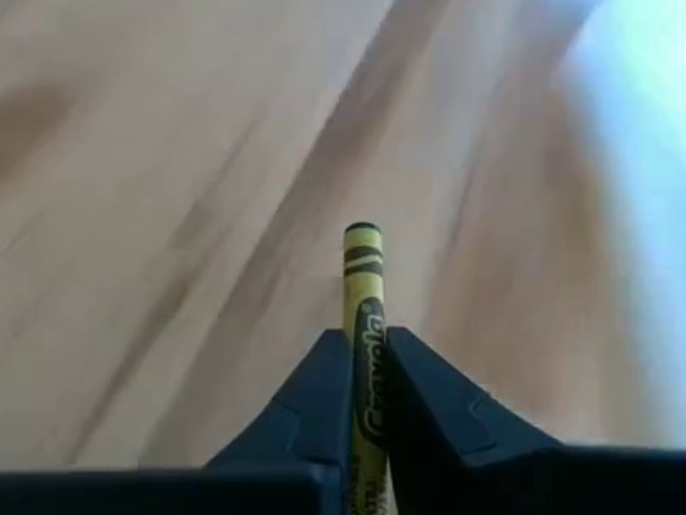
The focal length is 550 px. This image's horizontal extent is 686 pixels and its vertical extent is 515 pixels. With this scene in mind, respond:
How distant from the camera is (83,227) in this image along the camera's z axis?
0.128 meters

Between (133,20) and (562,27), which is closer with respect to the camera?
(133,20)

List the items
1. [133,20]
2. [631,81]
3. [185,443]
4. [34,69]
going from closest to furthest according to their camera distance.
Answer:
1. [185,443]
2. [34,69]
3. [133,20]
4. [631,81]

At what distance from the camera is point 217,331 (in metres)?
0.128

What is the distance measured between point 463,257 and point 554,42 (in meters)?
0.135

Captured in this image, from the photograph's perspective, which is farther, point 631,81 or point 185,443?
point 631,81

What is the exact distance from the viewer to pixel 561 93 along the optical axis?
8.96 inches

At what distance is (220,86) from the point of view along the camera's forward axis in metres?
0.166

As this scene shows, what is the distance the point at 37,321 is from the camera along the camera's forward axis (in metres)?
0.114

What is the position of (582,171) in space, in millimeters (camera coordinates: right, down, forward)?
(88, -32, 206)

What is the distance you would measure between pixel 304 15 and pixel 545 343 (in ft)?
0.451

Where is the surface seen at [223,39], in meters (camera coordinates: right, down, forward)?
(-0.039, -0.071, 0.176)

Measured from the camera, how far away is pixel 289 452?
60 mm

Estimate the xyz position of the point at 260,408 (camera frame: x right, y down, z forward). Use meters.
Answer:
(-0.019, 0.034, 0.123)

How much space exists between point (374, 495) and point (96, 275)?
8.1 cm

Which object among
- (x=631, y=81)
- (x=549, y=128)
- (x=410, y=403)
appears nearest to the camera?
(x=410, y=403)

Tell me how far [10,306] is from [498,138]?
0.163 metres

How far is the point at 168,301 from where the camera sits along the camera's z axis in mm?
127

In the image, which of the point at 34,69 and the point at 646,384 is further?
the point at 646,384

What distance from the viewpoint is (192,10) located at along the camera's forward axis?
0.581ft

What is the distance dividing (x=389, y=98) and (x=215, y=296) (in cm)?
9.8

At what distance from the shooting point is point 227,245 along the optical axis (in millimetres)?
140

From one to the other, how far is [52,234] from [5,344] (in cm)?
2.8
